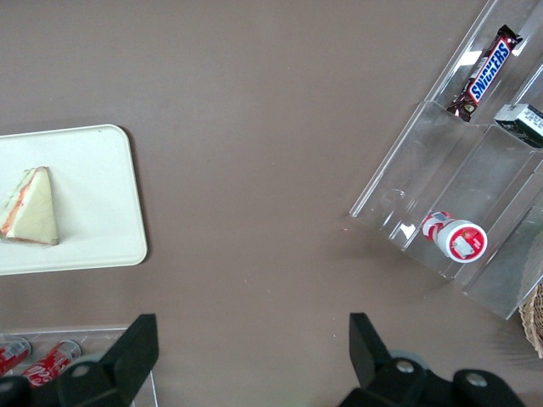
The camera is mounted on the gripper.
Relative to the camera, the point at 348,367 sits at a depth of 66.1 cm.
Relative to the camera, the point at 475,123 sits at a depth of 52.4 cm.
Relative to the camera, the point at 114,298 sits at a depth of 66.0 cm.
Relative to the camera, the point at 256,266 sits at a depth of 62.8 cm.
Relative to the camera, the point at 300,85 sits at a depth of 56.4 cm.
